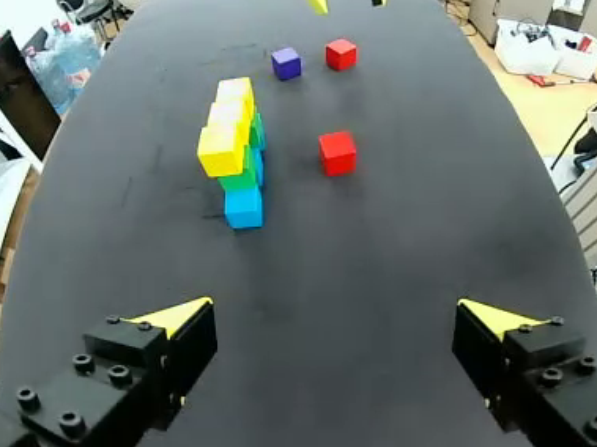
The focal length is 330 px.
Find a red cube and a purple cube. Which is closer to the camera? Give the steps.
Red cube: at (337, 145), depth ≈ 32.9 cm
Purple cube: at (289, 65), depth ≈ 41.7 cm
Compare the depths: 32.9 < 41.7
Closer: red cube
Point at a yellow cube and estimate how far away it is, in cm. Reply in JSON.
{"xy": [221, 151], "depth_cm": 25.0}
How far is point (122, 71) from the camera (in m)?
0.471
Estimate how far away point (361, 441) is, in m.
0.202
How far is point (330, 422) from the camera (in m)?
0.212
